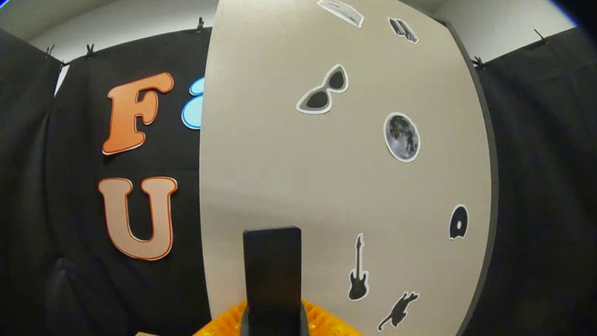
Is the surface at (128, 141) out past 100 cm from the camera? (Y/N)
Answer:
N
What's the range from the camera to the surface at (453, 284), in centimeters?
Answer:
It's roughly 22.4 cm from the lens.
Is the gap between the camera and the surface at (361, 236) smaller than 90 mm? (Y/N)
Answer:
N
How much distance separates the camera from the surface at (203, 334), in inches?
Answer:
Roughly 3.4 in.
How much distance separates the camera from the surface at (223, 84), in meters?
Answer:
Approximately 0.178 m.
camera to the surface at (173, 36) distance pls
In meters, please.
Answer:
I'd estimate 0.776 m.
